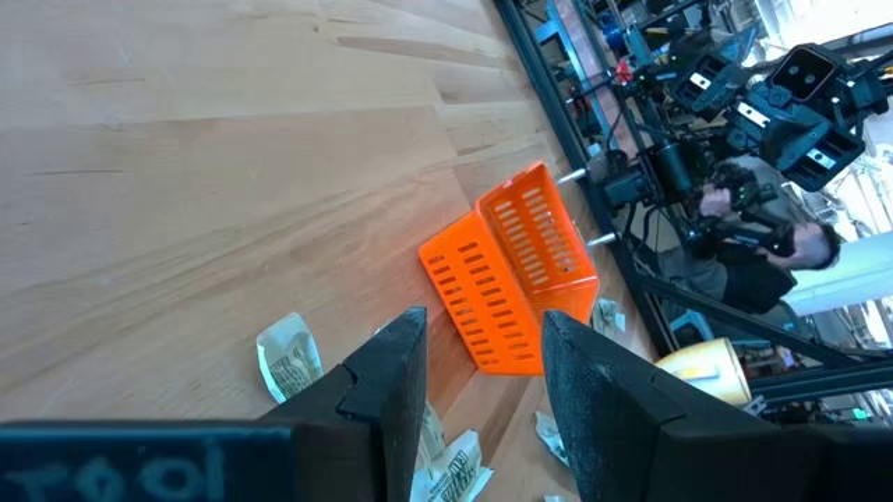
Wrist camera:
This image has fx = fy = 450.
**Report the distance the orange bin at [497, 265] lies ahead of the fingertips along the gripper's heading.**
Around 129 mm

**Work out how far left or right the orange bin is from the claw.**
Right: 15 mm

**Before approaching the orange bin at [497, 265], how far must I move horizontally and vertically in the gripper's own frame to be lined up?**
Right: 15 mm, down: 32 mm

